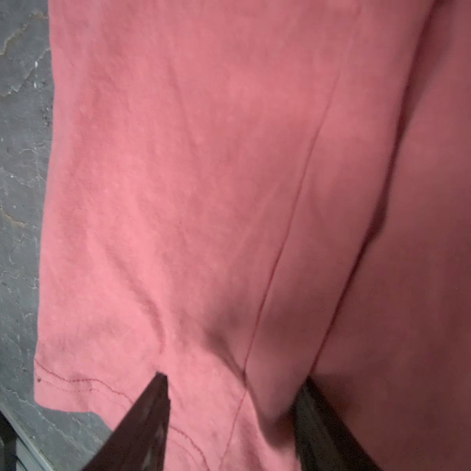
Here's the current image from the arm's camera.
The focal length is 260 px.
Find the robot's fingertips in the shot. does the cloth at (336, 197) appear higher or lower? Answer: Higher.
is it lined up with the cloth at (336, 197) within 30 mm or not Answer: No.
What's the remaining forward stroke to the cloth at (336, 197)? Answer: About 1.0 cm.
